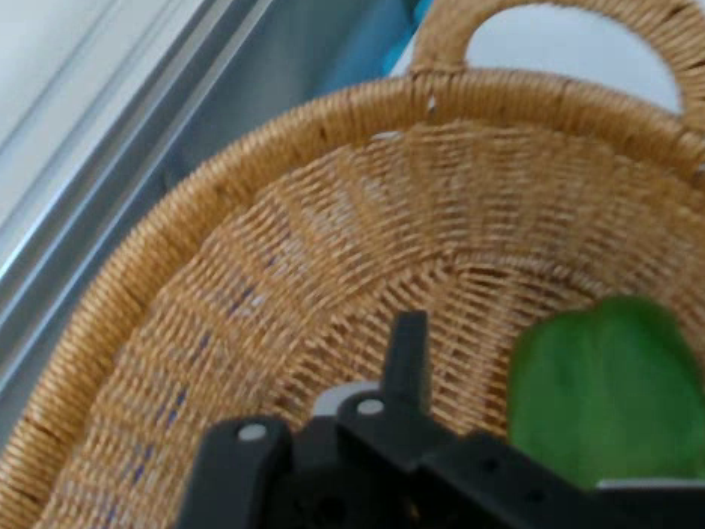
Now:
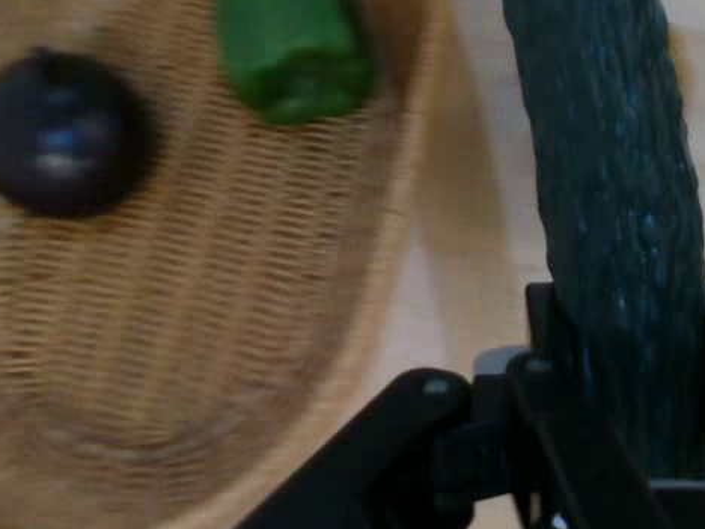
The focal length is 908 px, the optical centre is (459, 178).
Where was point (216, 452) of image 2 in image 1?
out of view
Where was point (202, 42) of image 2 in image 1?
[447, 397]
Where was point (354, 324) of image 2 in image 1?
out of view
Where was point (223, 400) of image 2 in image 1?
out of view
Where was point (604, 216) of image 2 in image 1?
out of view
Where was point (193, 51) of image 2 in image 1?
[434, 411]
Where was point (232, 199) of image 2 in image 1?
out of view
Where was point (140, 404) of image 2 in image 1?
out of view
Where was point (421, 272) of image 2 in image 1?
out of view
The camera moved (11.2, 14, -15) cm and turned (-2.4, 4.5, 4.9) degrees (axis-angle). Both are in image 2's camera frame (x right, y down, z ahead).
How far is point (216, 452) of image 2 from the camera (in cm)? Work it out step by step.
Same point in image 1: out of view, so can't triangulate
Estimated depth ≈ 39.9 cm
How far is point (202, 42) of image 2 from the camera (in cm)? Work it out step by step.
Same point in image 1: (447, 397)
Lens distortion: small
With the camera's turn undone = (447, 397) rotated by (2.4, -4.5, -4.9) degrees = (393, 361)
Shift in y = 361 - 42 = 319 px
Pixels from centre = 361 - 178 = 183 px
Depth = (focal length * move down - pixels from centre * move ahead) / shift = (908 * 14 - 183 * (-15)) / 319 = (12712 - (-2745)) / 319 = 15457 / 319 = 48.5 cm
